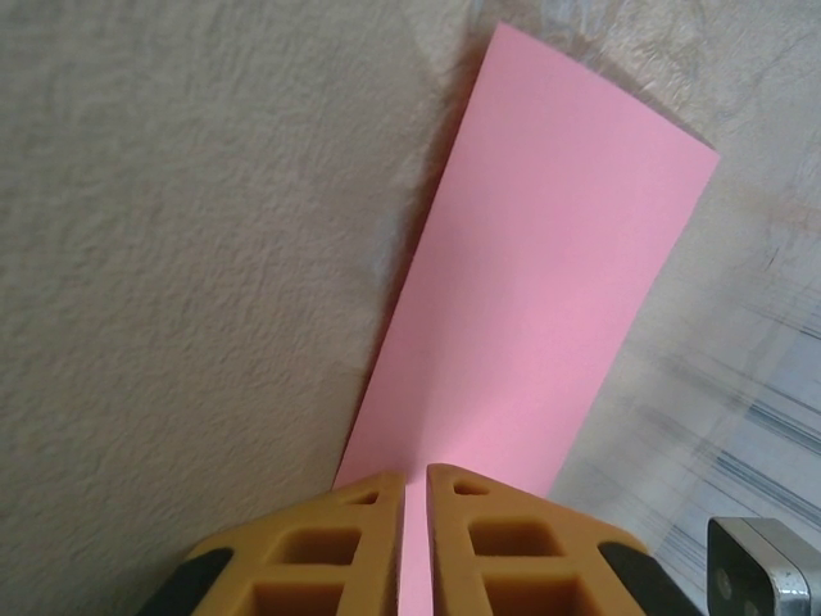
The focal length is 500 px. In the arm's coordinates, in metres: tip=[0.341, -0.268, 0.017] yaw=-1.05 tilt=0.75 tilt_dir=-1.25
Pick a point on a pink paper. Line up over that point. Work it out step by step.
Pink paper: pixel (571, 186)
Going straight down, the gripper lands at: (408, 486)
Gap right in the image ≈ 0.035 m
Gap up in the image ≈ 0.050 m
Image right, in the arm's axes = (cos(yaw), sin(yaw)) = (cos(-1.05), sin(-1.05)) = (0.498, -0.867)
Image up, in the arm's axes = (-sin(yaw), cos(yaw)) = (0.867, 0.498)
Move = gap right × image right + gap up × image up = 0.035 × (0.498, -0.867) + 0.050 × (0.867, 0.498) = (0.061, -0.005) m
Target = tip + move = (0.341, -0.268) + (0.061, -0.005) = (0.402, -0.273) m
Length of the move = √(0.061² + (-0.005)²) = 0.061 m
Lined up to begin with (within 0.02 m)? 0.061 ≥ 0.02, so no
